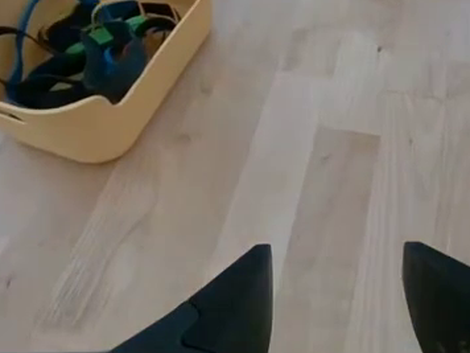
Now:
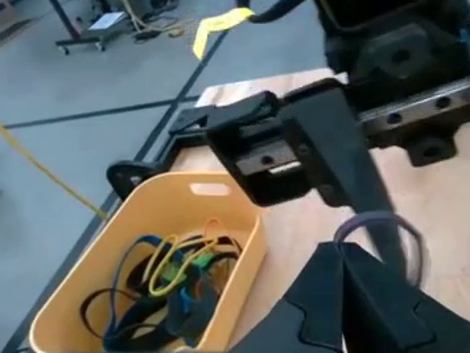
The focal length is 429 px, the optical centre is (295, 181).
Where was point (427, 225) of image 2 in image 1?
[390, 39]
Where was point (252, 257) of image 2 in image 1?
[192, 32]
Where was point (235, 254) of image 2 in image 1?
[173, 24]
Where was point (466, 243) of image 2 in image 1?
[426, 65]
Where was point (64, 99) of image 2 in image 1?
out of view
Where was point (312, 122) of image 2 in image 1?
moved
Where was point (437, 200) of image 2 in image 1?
[408, 16]
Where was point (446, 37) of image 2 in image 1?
moved
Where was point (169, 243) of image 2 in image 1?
out of view
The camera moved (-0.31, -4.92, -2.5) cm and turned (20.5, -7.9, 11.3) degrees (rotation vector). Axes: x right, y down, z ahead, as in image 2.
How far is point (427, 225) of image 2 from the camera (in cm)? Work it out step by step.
Match in image 1: (390, 39)
Lens distortion: small
With the camera's turn undone = (390, 39) rotated by (-20.5, 7.9, -11.3) degrees = (432, 173)
Parallax in y = 173 − 225 = -52 px
Pixels from centre = 173 − 181 = -8 px
Depth = (focal length × move down − pixels from centre × move ahead) / parallax = (429 × (-4.92) − (-8) × (-2.5)) / (-52) = (-2110.68 − 20) / (-52) = -2130.68 / (-52) = 41.0 cm
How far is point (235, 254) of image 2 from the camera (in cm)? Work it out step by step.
Match in image 1: (173, 24)
Lens distortion: small
With the camera's turn undone = (173, 24) rotated by (-20.5, 7.9, -11.3) degrees = (228, 204)
Parallax in y = 204 − 254 = -50 px
Pixels from centre = 204 − 181 = 23 px
Depth = (focal length × move down − pixels from centre × move ahead) / parallax = (429 × (-4.92) − 23 × (-2.5)) / (-50) = (-2110.68 − (-57.5)) / (-50) = -2053.18 / (-50) = 41.1 cm
